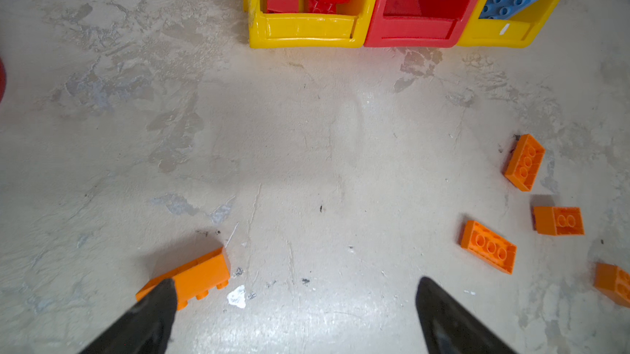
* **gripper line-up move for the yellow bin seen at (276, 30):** Left 1.9 cm / up 7.8 cm.
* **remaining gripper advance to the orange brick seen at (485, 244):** 13.6 cm.
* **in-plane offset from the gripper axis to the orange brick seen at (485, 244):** Right 21.1 cm / down 12.5 cm.
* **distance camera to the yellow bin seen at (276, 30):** 22.4 cm.
